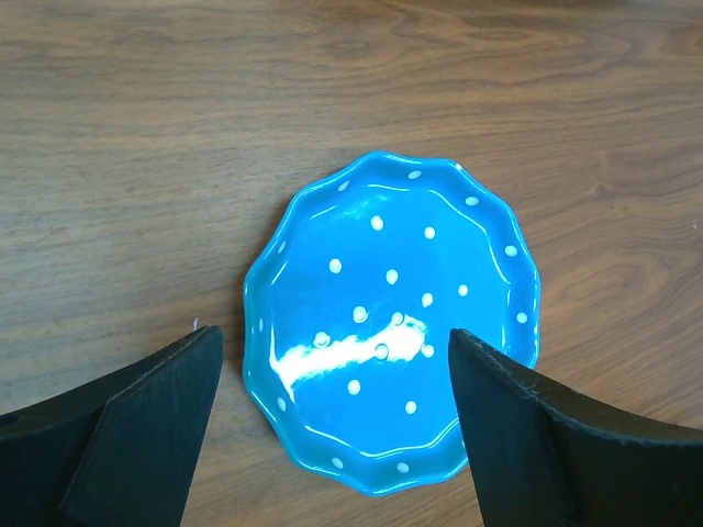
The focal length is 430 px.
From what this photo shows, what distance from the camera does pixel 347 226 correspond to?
9.66 inches

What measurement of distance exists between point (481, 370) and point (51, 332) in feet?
0.641

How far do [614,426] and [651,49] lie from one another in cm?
43.2

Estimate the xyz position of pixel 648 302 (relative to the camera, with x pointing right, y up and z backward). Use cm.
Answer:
(25.4, -3.1, -37.1)

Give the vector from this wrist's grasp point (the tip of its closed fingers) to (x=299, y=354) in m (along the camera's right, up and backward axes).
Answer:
(-0.024, -0.023, -0.086)

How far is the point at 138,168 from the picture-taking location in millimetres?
212

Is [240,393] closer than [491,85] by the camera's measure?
Yes

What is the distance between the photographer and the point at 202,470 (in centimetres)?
22.4

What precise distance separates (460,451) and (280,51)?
26.2 centimetres

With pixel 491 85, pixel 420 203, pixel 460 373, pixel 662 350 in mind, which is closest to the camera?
pixel 460 373

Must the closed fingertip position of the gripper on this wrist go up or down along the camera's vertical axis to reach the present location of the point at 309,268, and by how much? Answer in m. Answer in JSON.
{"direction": "up", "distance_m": 0.024}

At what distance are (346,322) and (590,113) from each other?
266 mm

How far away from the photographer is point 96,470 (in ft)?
0.242

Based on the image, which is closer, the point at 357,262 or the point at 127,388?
the point at 127,388

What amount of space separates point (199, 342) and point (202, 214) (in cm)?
11.7

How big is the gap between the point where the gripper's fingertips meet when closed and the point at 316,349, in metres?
0.094

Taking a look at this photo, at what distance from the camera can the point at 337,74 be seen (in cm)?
25.4

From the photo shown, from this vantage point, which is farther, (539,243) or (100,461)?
(539,243)

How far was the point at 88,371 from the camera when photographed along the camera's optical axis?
20.3cm

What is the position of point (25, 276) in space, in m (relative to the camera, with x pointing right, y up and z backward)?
(-0.152, -0.004, -0.193)

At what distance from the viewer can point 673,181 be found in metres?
0.385

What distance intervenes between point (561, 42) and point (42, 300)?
0.382 meters

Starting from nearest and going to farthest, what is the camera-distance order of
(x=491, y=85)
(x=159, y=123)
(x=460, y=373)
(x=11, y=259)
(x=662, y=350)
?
(x=460, y=373) → (x=11, y=259) → (x=159, y=123) → (x=491, y=85) → (x=662, y=350)

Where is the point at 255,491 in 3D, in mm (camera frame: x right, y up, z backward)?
(-57, -124, -235)

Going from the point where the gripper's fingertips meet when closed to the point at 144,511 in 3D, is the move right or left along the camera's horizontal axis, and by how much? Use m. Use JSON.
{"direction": "left", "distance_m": 0.038}

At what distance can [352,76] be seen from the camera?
258mm

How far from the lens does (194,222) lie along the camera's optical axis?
0.223 m
